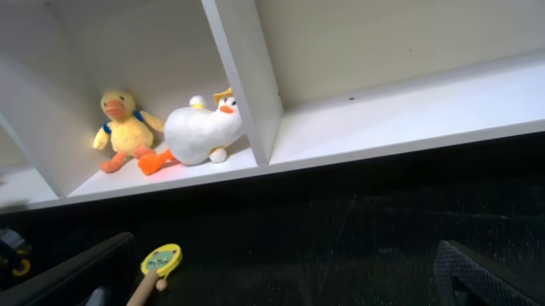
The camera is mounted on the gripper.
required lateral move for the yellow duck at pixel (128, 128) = left
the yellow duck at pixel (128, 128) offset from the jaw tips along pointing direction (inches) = 13.4
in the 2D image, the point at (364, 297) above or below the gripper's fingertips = below
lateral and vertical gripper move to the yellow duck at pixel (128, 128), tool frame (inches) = 9.4 left, then 4.0 down
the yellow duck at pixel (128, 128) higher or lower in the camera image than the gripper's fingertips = higher
